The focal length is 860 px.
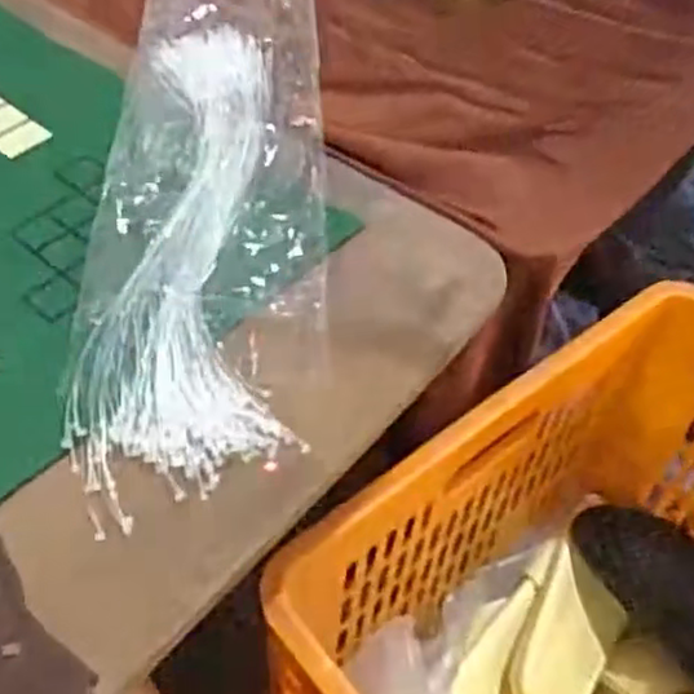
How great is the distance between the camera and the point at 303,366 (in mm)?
501

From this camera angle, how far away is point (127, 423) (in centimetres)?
47.2

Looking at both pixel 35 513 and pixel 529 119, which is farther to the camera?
pixel 529 119

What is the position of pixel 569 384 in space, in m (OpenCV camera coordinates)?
(0.188, 0.031, 0.729)

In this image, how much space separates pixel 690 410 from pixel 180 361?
54.0cm

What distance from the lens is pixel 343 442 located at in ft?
1.572

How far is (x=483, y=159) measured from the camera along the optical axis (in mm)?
714

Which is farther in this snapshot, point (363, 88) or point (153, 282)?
point (363, 88)

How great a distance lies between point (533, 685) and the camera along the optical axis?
80.1 centimetres

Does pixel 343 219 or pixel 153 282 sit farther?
pixel 343 219

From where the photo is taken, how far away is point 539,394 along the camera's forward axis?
0.705m

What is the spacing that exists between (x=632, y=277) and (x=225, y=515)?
59.2 centimetres

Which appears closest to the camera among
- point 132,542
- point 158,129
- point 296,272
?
point 132,542

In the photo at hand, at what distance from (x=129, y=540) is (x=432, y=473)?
0.883 feet

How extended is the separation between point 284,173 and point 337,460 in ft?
0.770

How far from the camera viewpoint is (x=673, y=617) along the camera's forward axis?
847 millimetres

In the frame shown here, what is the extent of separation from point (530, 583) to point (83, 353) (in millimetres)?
559

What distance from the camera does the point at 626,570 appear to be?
0.881m

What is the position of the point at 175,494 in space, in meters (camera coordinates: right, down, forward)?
(-0.090, 0.077, 0.451)

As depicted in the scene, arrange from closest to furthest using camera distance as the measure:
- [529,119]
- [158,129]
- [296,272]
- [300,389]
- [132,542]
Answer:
1. [132,542]
2. [300,389]
3. [296,272]
4. [158,129]
5. [529,119]

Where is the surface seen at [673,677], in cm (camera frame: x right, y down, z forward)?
(31.4, 31.7, 84.7)

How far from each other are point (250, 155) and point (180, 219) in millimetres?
82

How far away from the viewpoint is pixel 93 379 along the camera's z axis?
19.26 inches
